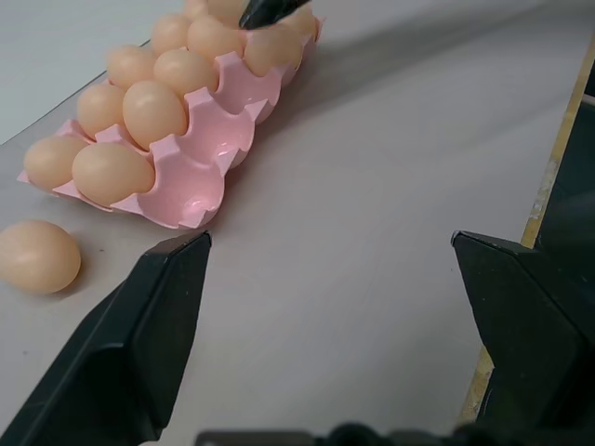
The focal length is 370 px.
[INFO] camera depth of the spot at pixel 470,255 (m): 0.095
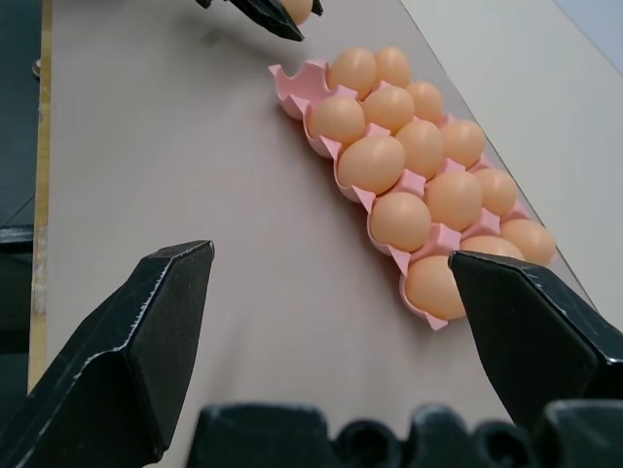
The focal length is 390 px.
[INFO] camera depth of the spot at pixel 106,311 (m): 0.062
